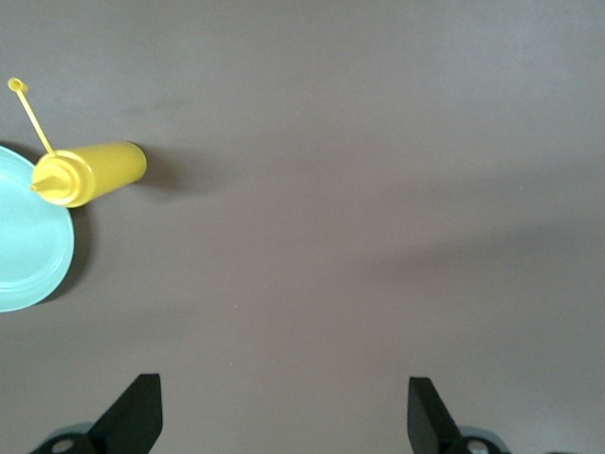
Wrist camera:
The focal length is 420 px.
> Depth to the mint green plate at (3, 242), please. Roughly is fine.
It's 50 centimetres away.
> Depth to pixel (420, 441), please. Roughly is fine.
It's 13 centimetres away.
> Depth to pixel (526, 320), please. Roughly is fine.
It's 55 centimetres away.
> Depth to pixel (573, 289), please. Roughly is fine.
It's 54 centimetres away.
